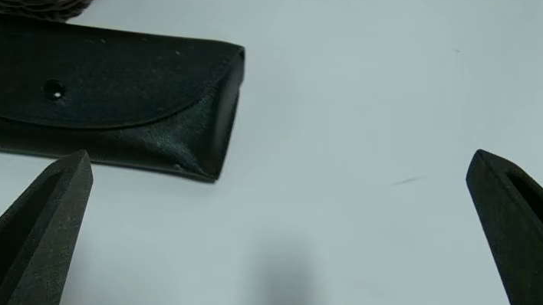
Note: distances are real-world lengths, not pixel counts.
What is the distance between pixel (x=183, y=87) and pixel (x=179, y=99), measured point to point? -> 0.6 centimeters
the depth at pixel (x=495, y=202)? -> 11.5 centimeters
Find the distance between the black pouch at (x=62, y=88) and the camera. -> 21.5 centimeters
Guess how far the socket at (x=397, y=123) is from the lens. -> I don't see any socket in this image.
